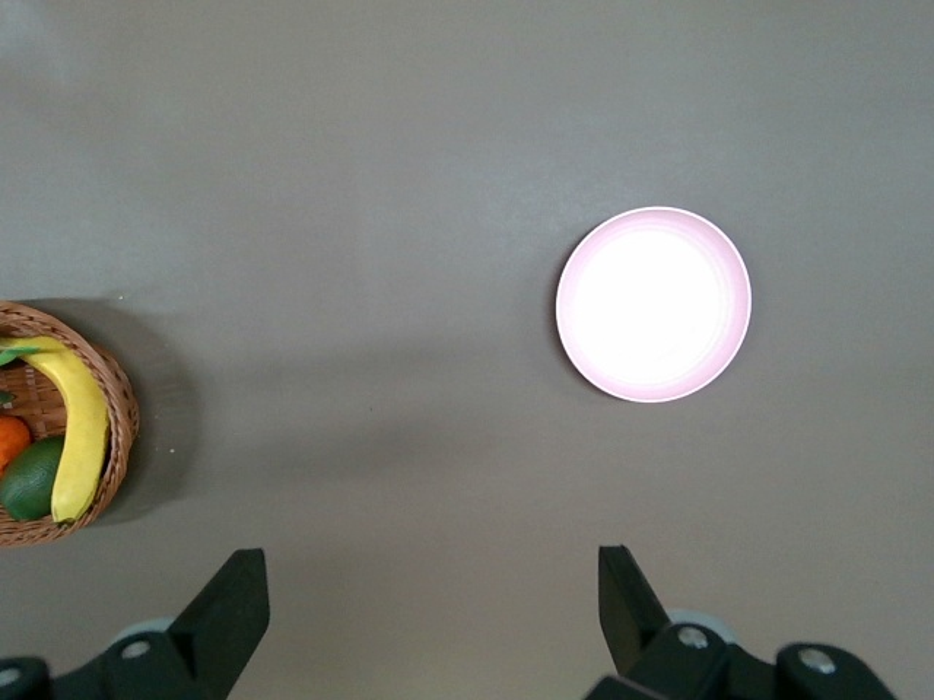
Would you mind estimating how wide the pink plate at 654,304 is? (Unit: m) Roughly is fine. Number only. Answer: 0.20
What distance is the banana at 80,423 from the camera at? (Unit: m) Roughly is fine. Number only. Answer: 0.53
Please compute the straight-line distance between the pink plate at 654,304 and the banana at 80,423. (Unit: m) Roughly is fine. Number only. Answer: 0.58
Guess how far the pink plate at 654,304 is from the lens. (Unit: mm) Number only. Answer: 587
